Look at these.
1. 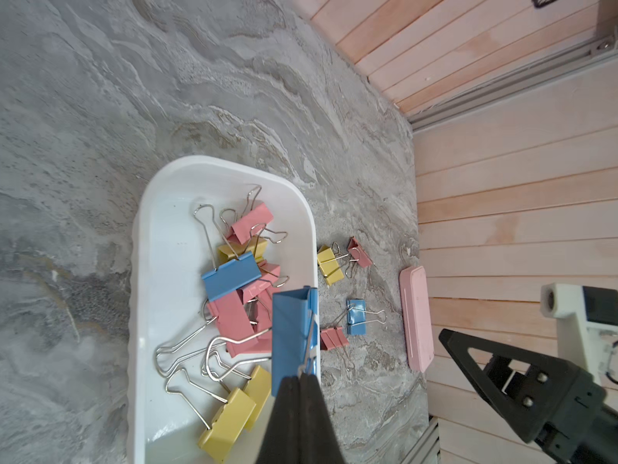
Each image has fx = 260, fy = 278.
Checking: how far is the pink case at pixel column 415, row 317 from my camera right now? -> 547 millimeters
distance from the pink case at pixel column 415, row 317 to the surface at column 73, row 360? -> 544 millimeters
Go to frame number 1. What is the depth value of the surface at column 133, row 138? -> 208 millimeters
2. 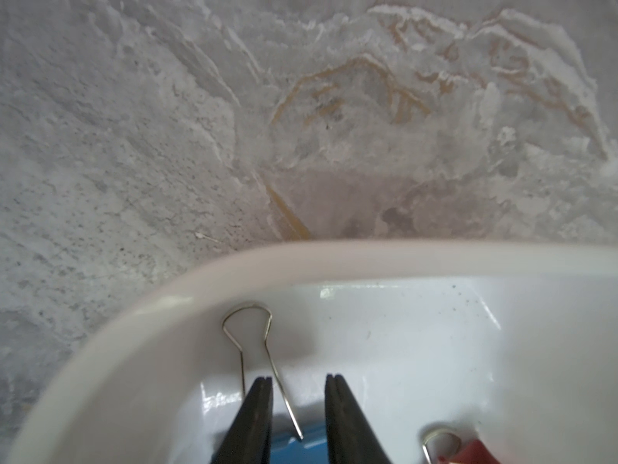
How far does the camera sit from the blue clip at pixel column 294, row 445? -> 103 millimeters
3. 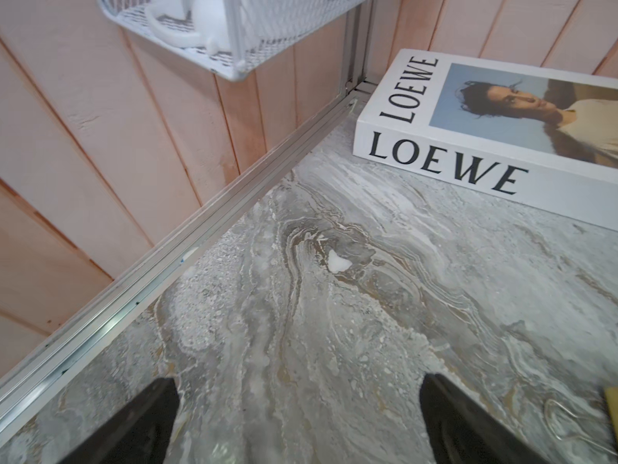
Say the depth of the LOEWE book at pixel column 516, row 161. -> 225 millimeters
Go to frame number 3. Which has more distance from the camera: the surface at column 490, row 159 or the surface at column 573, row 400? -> the surface at column 490, row 159
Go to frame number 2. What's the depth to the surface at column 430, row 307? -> 115 millimeters
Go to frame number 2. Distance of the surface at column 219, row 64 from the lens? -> 90 millimeters
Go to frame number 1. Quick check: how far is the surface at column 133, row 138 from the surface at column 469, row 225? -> 695 millimeters
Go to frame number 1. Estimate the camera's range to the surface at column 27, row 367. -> 152 millimeters
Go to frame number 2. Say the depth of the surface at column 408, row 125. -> 106 millimeters
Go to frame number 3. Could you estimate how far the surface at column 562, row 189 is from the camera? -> 224 millimeters
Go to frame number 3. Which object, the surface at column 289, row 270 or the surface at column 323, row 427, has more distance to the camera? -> the surface at column 289, row 270
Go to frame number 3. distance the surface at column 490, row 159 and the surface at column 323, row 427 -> 238 millimeters
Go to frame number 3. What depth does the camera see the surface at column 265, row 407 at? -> 157 millimeters
